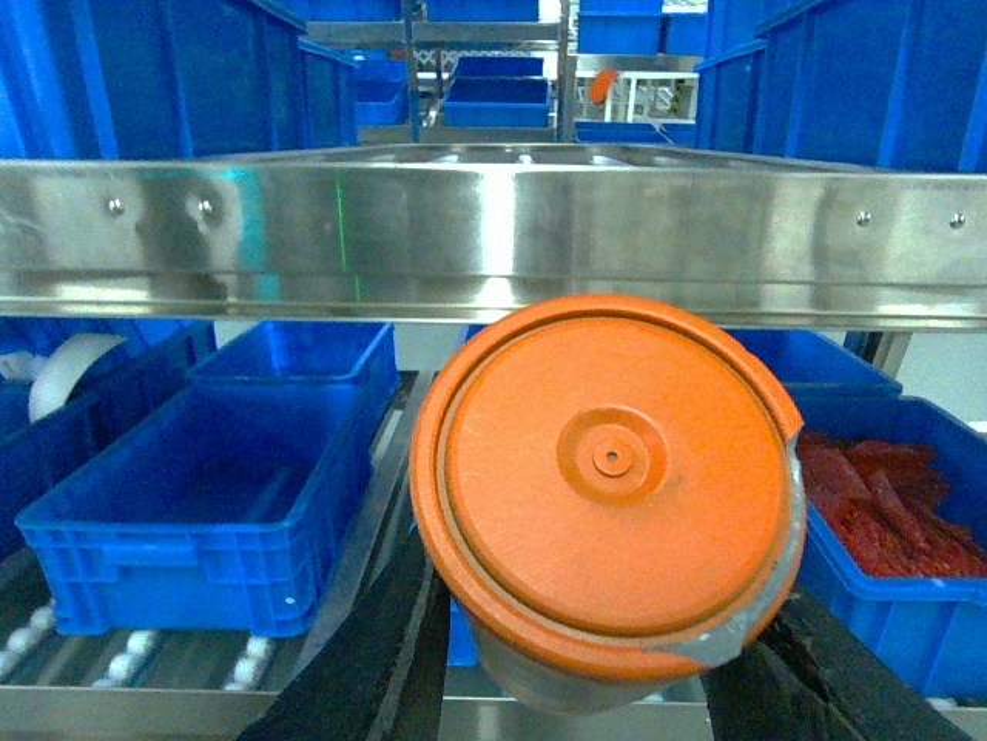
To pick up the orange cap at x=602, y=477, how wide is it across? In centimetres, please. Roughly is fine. Maybe 4 centimetres.
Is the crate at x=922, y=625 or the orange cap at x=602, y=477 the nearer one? The orange cap is closer to the camera.
